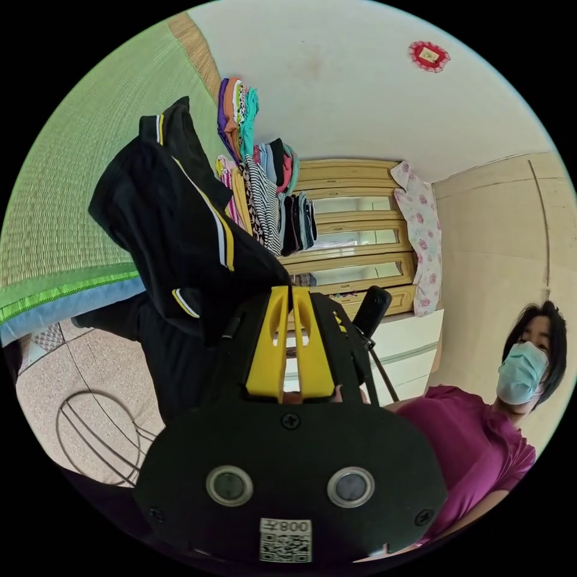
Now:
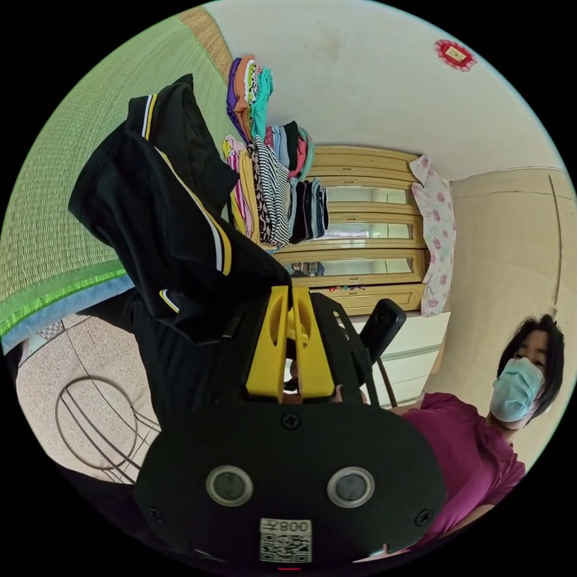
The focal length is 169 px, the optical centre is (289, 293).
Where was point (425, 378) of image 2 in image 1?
[426, 377]
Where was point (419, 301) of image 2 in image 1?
[411, 302]
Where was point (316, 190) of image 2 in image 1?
[303, 204]
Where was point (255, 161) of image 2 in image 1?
[246, 179]
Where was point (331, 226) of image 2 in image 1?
[320, 238]
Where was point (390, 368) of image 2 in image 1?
[390, 370]
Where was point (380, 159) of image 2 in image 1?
[362, 169]
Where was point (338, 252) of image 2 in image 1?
[328, 262]
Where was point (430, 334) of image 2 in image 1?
[426, 333]
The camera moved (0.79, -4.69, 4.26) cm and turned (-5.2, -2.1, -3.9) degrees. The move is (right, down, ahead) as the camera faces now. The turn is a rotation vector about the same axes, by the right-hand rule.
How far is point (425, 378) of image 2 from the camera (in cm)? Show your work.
Same point in image 1: (426, 377)
Lens distortion: too large to triangulate
Estimated depth ≈ 220.7 cm
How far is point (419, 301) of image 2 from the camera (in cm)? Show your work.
Same point in image 1: (411, 302)
Lens distortion: too large to triangulate
Estimated depth ≈ 194.2 cm
